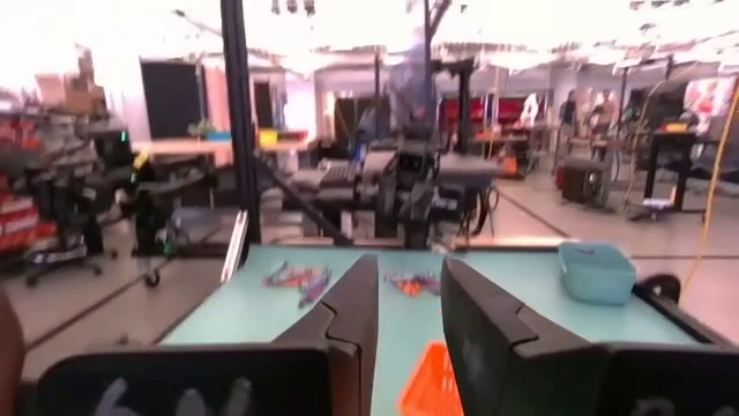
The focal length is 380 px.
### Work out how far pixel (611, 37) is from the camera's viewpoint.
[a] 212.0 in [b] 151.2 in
b

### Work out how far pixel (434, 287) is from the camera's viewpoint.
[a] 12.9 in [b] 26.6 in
b

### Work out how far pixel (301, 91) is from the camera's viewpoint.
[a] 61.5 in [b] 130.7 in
b

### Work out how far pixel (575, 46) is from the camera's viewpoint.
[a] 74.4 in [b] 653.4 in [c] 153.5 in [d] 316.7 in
c

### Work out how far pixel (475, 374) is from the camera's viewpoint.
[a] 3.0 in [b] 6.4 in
a

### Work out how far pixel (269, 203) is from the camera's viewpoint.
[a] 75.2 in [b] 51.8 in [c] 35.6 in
c

